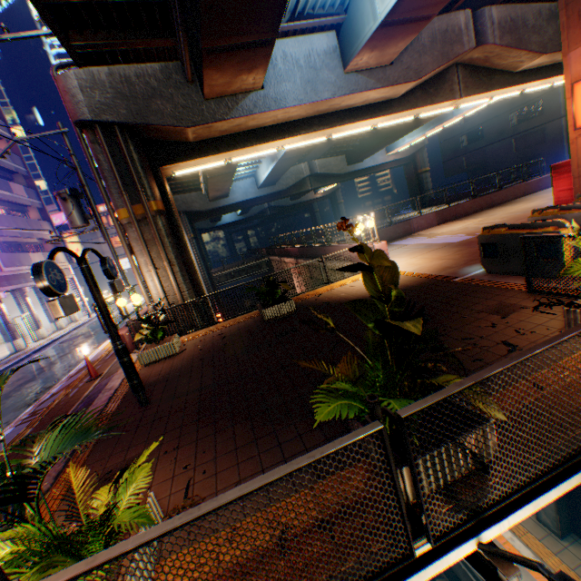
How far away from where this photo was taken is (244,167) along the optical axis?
2638 cm

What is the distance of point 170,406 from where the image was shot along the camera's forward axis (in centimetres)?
575

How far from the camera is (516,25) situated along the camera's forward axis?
12.8m

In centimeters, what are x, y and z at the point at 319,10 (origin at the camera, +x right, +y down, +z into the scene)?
(97, -945, 980)

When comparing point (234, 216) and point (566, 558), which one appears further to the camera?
point (234, 216)

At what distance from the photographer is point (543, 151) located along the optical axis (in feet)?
110

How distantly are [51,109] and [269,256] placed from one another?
60622mm

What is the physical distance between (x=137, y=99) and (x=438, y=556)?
12.6 metres

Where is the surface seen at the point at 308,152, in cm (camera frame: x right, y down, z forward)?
(179, -1403, 2944)

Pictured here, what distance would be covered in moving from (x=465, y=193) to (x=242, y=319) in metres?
33.2

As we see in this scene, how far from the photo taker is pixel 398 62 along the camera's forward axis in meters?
11.6

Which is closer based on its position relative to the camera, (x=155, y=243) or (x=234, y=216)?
(x=155, y=243)

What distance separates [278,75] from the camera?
1051cm

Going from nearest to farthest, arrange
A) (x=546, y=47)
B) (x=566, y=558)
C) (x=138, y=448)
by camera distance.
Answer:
(x=138, y=448) < (x=566, y=558) < (x=546, y=47)

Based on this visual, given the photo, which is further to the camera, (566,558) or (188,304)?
(188,304)

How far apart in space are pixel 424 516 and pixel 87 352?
16716mm

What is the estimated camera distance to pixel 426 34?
11.8 m

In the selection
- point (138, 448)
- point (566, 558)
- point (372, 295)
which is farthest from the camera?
point (566, 558)

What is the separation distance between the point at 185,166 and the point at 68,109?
390cm

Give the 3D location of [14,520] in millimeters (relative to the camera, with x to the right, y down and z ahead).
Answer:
(-2186, 1820, 2297)

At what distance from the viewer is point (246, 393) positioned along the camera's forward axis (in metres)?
5.38

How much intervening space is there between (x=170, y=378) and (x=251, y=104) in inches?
374

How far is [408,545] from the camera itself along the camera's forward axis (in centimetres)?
219
